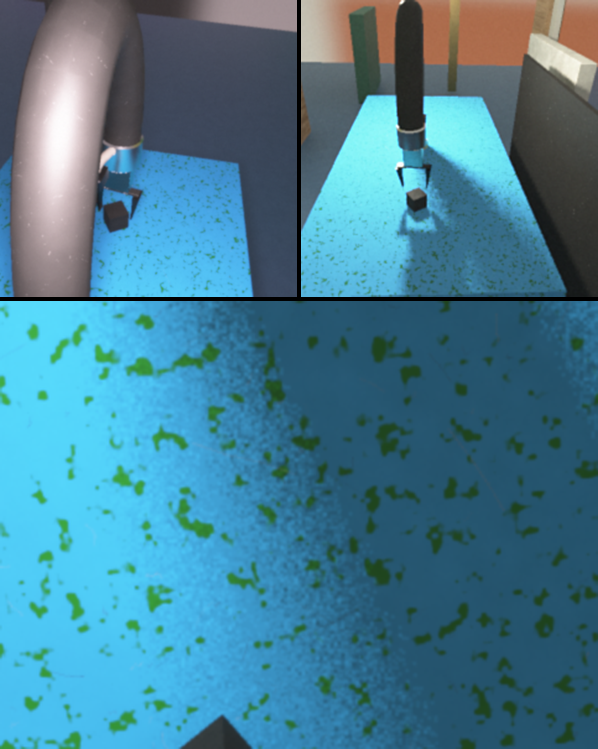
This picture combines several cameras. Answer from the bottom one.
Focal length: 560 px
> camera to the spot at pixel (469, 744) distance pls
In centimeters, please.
21.3 centimeters.
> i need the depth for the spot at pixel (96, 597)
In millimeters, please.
192 millimeters.
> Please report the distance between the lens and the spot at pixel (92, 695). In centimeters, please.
19.1 centimeters.
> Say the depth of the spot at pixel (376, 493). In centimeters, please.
20.7 centimeters.
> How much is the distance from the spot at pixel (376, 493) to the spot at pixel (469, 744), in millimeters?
101 millimeters.
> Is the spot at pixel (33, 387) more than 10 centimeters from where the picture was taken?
Yes.
